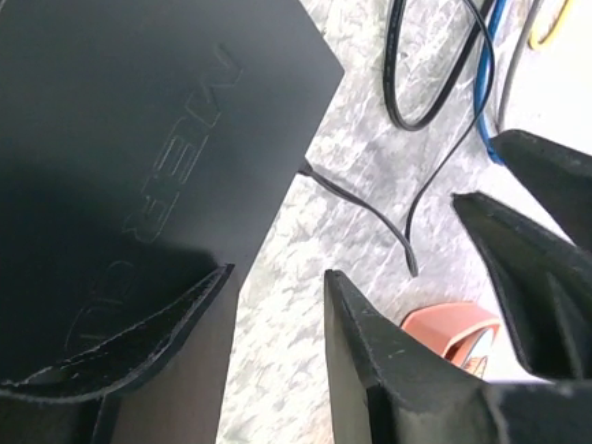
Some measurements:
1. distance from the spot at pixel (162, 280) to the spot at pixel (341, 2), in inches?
Around 5.0 in.
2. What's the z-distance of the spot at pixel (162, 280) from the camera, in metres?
Around 0.131 m.
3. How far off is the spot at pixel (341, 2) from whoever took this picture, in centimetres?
Around 19.7 cm.
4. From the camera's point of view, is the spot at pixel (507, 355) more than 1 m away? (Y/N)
N.
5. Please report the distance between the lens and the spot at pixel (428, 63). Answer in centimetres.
Around 28.6 cm.
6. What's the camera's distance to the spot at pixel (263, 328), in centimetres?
Around 23.8 cm.
